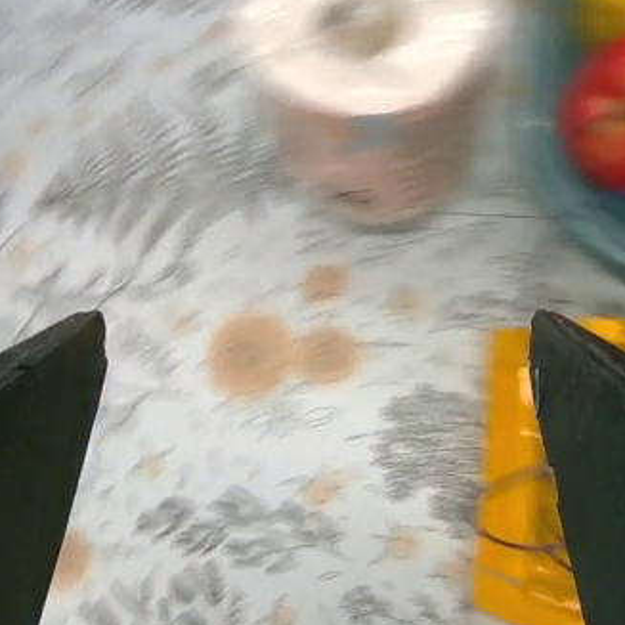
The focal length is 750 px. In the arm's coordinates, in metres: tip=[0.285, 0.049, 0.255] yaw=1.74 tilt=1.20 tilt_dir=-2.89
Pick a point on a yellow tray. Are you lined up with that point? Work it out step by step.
Yellow tray: at (526, 589)
Going straight down, the gripper lands at: (415, 418)
Error right in the picture ≈ 0.047 m
Error up in the picture ≈ -0.071 m
Picture right, in the arm's axes = (cos(yaw), sin(yaw)) = (cos(1.74), sin(1.74)) = (-0.168, 0.986)
Picture up, in the arm's axes = (-sin(yaw), cos(yaw)) = (-0.986, -0.168)
Move = error right · picture right + error up · picture up = 0.047 · (-0.168, 0.986) + (-0.071) · (-0.986, -0.168) = (0.062, 0.058) m
Target = tip + move = (0.285, 0.049) + (0.062, 0.058) = (0.347, 0.107) m
Distance to move = √(0.062² + 0.058²) = 0.085 m
Lined up (within 0.02 m)? 0.085 ≥ 0.02, so no
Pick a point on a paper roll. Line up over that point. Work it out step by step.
Paper roll: at (373, 29)
Going straight down, the gripper lands at: (415, 418)
Error right in the picture ≈ -0.003 m
Error up in the picture ≈ 0.153 m
Picture right, in the arm's axes = (cos(yaw), sin(yaw)) = (cos(1.74), sin(1.74)) = (-0.168, 0.986)
Picture up, in the arm's axes = (-sin(yaw), cos(yaw)) = (-0.986, -0.168)
Move = error right · picture right + error up · picture up = -0.003 · (-0.168, 0.986) + 0.153 · (-0.986, -0.168) = (-0.150, -0.029) m
Target = tip + move = (0.285, 0.049) + (-0.150, -0.029) = (0.135, 0.020) m
Distance to move = √((-0.150)² + (-0.029)²) = 0.153 m
Lined up before moving (within 0.02 m)? 0.153 ≥ 0.02, so no
